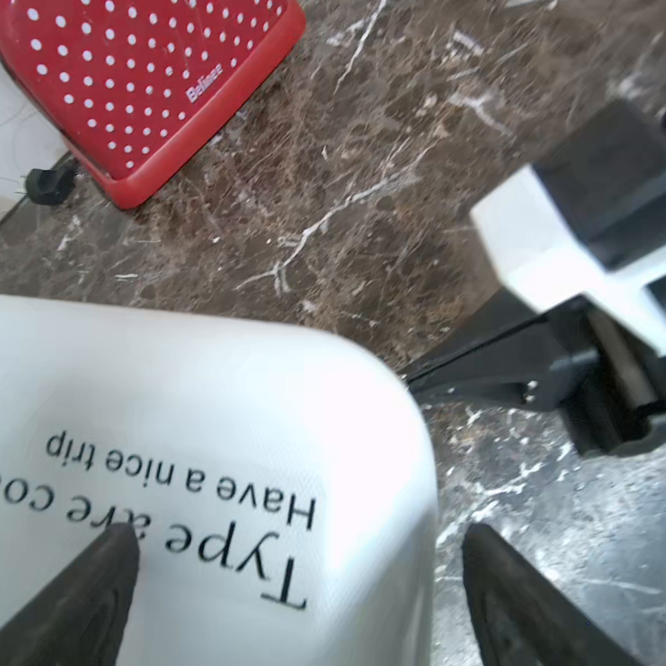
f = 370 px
### Would the gripper have to move left or right to meet the red dotted toaster located at [139, 75]? Return JSON.
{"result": "left"}

### image from the wrist: is it up or down to get on the red dotted toaster located at [139, 75]
Return JSON.
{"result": "up"}

### Tell me the along-axis distance from the gripper's tips to the red dotted toaster located at [139, 75]. Answer in meters. Return JSON.
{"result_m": 0.320}

